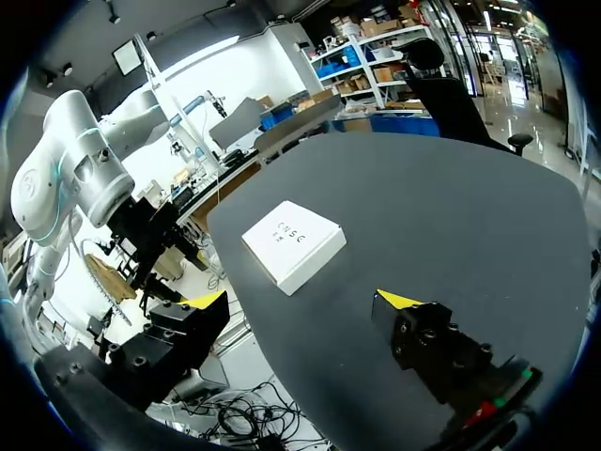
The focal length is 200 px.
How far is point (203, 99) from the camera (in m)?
1.392
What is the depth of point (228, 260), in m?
0.469
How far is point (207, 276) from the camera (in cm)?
185.7
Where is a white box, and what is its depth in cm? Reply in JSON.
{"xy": [293, 241], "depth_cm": 34.2}
